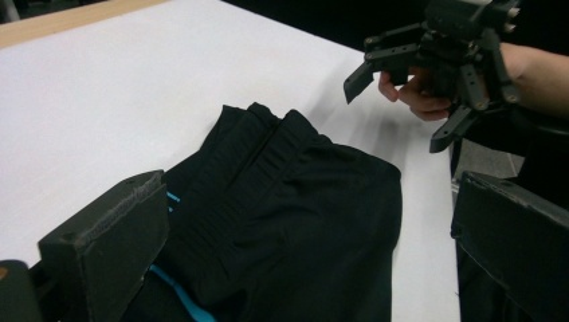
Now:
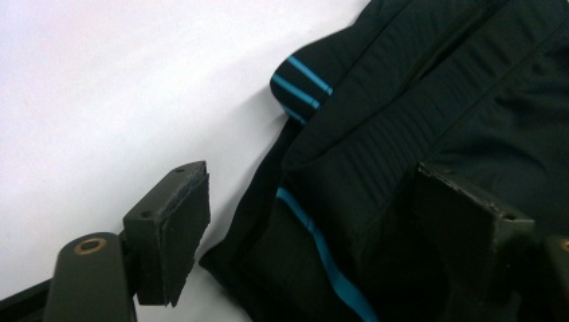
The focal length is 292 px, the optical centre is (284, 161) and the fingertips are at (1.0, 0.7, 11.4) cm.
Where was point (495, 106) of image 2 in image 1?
[283, 186]
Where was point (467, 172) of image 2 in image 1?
[271, 227]
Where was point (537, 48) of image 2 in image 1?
[298, 151]
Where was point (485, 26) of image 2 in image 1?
[269, 142]
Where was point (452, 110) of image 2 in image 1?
[257, 193]
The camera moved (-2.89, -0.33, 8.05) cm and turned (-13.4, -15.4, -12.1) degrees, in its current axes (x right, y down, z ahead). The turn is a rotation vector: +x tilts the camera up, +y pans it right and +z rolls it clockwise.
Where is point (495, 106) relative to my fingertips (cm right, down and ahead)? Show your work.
Match in image 1: (283, 186)
Lens distortion: small
Corrected for the turn = (283, 186) rotated by (13.4, 15.4, 12.1) degrees = (365, 125)
Parallax in x = 365 - 495 = -130 px
Pixels from centre = 365 - 284 = 81 px
Depth = (focal length * move right - pixels from centre * move ahead) / parallax = (292 * (-2.89) - 81 * 8.05) / (-130) = (-843.88 - 652.05) / (-130) = -1495.93 / (-130) = 11.5 cm
Right of the camera = (x - centre x) * depth / focal length = (495 - 284) * 11.5 / 292 = 8.3 cm
Down from the camera = (y - centre y) * depth / focal length = (106 - 161) * 11.5 / 292 = -2.2 cm
From the fingertips = (right, down, depth) - fingertips = (8.3, -2.2, 11.5) - (1.0, 0.7, 11.4) = (7.3, -2.9, 0.1) cm
Between the fingers? no
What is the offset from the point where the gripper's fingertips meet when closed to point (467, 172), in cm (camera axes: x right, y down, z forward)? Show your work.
Match in image 1: (271, 227)
Lens distortion: small
Corrected for the turn = (271, 227) rotated by (13.4, 15.4, 12.1) degrees = (343, 163)
Parallax in x = 343 - 467 = -124 px
Pixels from centre = 343 - 284 = 59 px
Depth = (focal length * move right - pixels from centre * move ahead) / parallax = (292 * (-2.89) - 59 * 8.05) / (-124) = (-843.88 - 474.95) / (-124) = -1318.83 / (-124) = 10.6 cm
Right of the camera = (x - centre x) * depth / focal length = (467 - 284) * 10.6 / 292 = 6.6 cm
Down from the camera = (y - centre y) * depth / focal length = (172 - 161) * 10.6 / 292 = 0.4 cm
From the fingertips = (right, down, depth) - fingertips = (6.6, 0.4, 10.6) - (1.0, 0.7, 11.4) = (5.6, -0.3, -0.8) cm
Between the fingers? no
